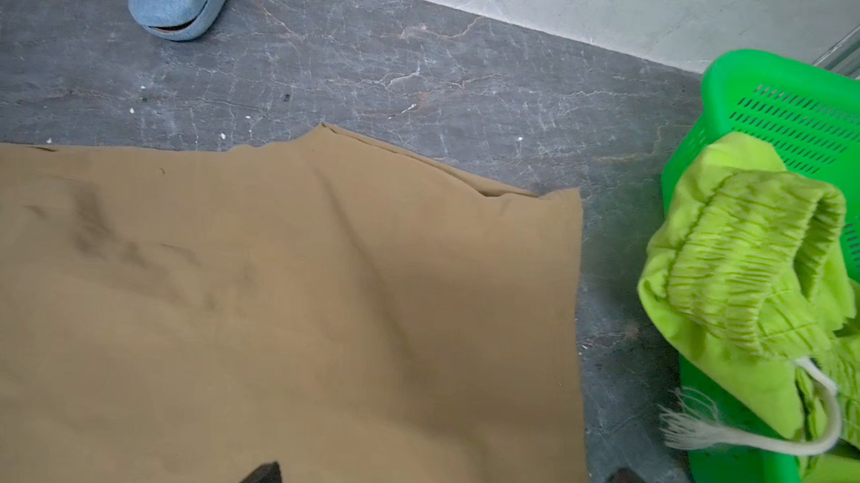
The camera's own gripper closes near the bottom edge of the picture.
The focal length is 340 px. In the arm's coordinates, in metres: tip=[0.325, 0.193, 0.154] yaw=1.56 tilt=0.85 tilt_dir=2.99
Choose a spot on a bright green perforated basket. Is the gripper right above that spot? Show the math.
Bright green perforated basket: at (817, 109)
Where the gripper would land: (408, 453)
Offset right in the picture ~ 0.355 m
Offset up in the picture ~ 0.267 m
Picture right, in the arm's axes = (cos(yaw), sin(yaw)) = (cos(1.56), sin(1.56)) = (0.011, 1.000)
Picture up, in the arm's axes = (-sin(yaw), cos(yaw)) = (-1.000, 0.011)
Move = offset right * picture right + offset up * picture up = 0.355 * (0.011, 1.000) + 0.267 * (-1.000, 0.011) = (-0.263, 0.358) m
Goal = tip + move = (0.325, 0.193) + (-0.263, 0.358) = (0.062, 0.551) m
Distance to move = sqrt((-0.263)**2 + 0.358**2) = 0.444 m
Lined up (within 0.02 m)? 0.444 >= 0.02, so no
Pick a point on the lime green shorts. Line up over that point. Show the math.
Lime green shorts: at (754, 281)
Where the gripper would land: (408, 453)
Offset right in the picture ~ 0.163 m
Offset up in the picture ~ 0.078 m
Picture right, in the arm's axes = (cos(yaw), sin(yaw)) = (cos(1.56), sin(1.56)) = (0.011, 1.000)
Picture up, in the arm's axes = (-sin(yaw), cos(yaw)) = (-1.000, 0.011)
Move = offset right * picture right + offset up * picture up = 0.163 * (0.011, 1.000) + 0.078 * (-1.000, 0.011) = (-0.076, 0.164) m
Goal = tip + move = (0.325, 0.193) + (-0.076, 0.164) = (0.249, 0.357) m
Distance to move = sqrt((-0.076)**2 + 0.164**2) = 0.181 m
Lined up already (within 0.02 m)? 0.181 >= 0.02, so no
